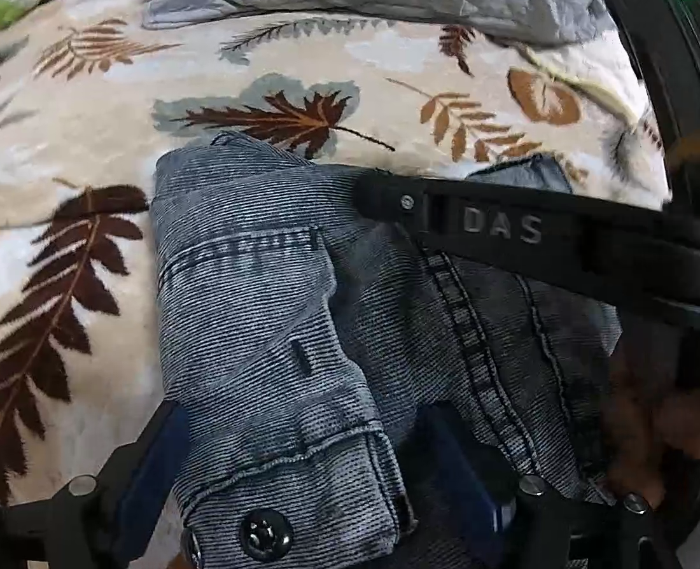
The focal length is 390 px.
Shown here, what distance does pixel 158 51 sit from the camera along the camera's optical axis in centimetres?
27.8

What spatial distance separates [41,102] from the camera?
0.21 metres

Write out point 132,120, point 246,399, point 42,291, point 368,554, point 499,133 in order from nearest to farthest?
point 368,554 → point 246,399 → point 42,291 → point 132,120 → point 499,133

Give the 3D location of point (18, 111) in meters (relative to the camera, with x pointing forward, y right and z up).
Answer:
(0.201, -0.251, 0.143)

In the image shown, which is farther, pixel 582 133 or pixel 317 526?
pixel 582 133

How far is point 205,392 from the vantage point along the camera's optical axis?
0.11 metres

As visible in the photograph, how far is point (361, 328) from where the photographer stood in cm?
12.9

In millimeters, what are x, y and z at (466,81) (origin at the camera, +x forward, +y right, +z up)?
(348, 123, 206)

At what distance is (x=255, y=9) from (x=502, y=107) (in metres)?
0.28

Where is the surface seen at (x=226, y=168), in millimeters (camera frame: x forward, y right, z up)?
(161, -53, 51)

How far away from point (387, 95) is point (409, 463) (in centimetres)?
27.6

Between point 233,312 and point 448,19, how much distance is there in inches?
19.24

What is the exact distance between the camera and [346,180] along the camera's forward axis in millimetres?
167

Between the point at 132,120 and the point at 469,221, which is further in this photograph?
the point at 132,120

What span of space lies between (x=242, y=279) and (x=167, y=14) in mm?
377

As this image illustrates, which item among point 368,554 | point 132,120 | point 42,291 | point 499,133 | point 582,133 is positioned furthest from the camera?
point 582,133

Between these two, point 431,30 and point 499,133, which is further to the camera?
point 431,30

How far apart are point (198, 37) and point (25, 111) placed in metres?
0.18

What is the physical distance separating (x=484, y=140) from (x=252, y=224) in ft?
0.73

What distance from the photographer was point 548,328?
0.428ft

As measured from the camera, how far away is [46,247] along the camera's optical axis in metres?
0.15

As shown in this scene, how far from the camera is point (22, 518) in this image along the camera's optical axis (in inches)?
1.98

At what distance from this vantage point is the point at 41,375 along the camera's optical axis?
0.380 feet
